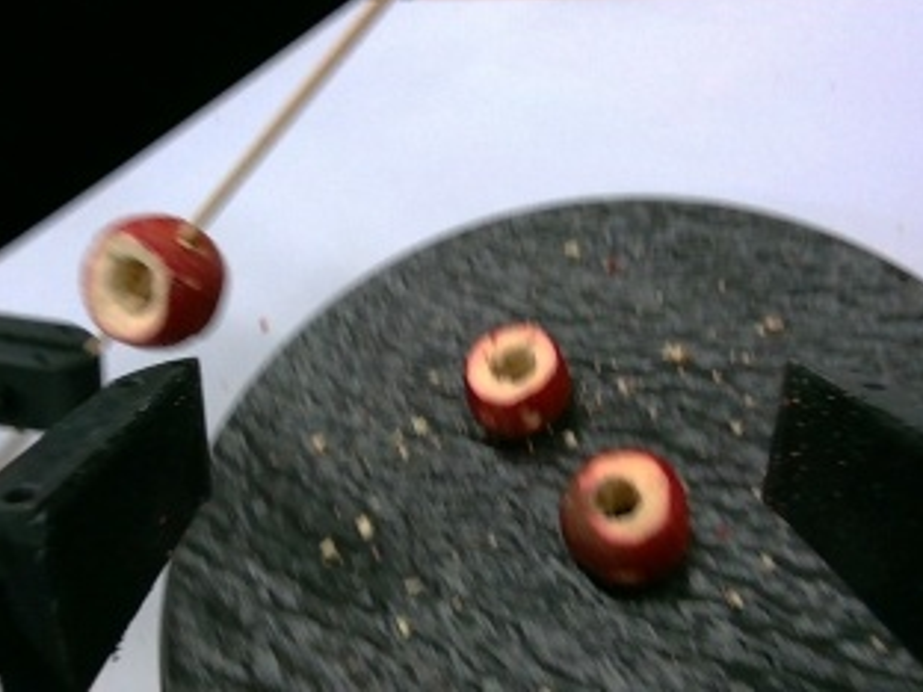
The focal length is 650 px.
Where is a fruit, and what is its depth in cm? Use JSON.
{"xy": [152, 279], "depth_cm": 14.4}
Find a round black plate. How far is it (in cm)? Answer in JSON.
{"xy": [454, 604], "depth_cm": 15.6}
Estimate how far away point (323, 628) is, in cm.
16.0
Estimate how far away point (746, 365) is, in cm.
16.9
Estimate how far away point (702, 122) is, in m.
0.27
